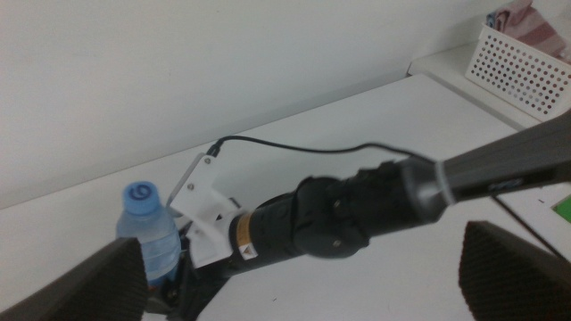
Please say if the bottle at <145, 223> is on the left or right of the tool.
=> Left.
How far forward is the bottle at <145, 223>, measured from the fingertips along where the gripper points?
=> About 25.5 centimeters.
